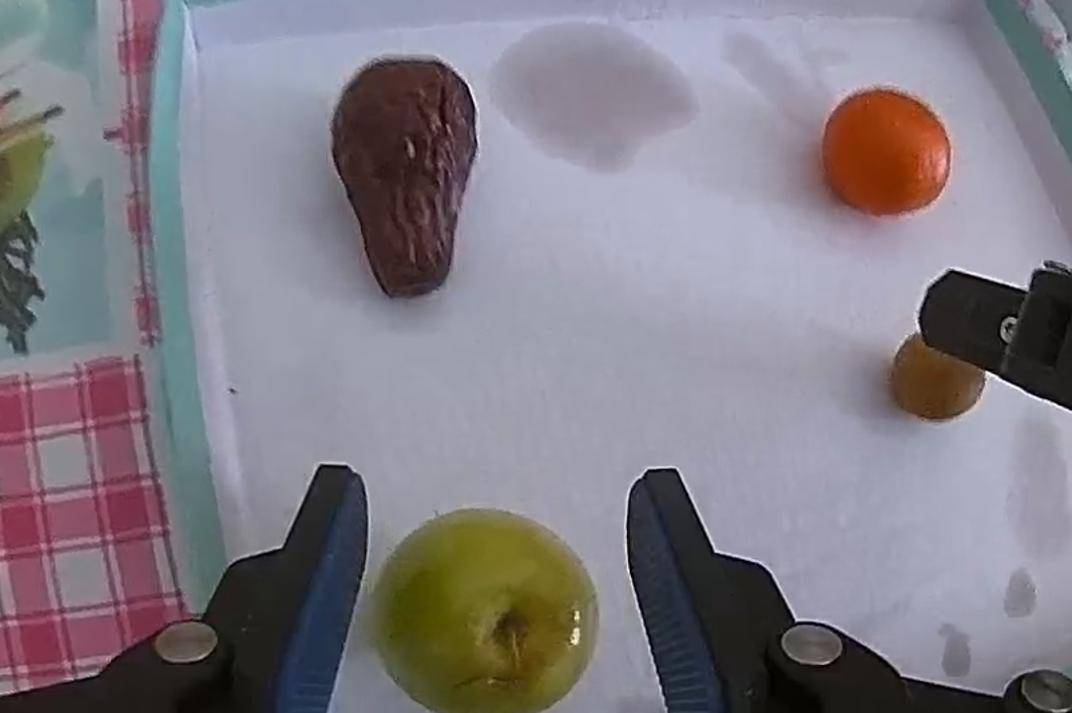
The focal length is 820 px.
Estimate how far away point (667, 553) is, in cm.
9.5
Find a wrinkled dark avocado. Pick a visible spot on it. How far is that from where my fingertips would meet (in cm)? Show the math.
Where the fingertips would meet: pixel (486, 484), depth: about 13.1 cm
Wrinkled dark avocado: pixel (404, 118), depth: about 17.9 cm
Ahead = object depth - fingertip depth = 17.9 - 13.1 = 4.8 cm
Right of the fingertips: about -1.8 cm
Down from the fingertips: about -6.9 cm
Distance = sqrt(ahead^2 + right^2 + down^2) = sqrt(4.8^2 + (-1.8)^2 + (-6.9)^2) = 8.6 cm
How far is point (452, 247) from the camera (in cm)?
18.4
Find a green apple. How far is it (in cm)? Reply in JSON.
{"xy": [485, 617], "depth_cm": 11.1}
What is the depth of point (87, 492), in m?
0.16
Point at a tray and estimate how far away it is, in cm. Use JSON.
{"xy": [678, 303], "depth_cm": 20.5}
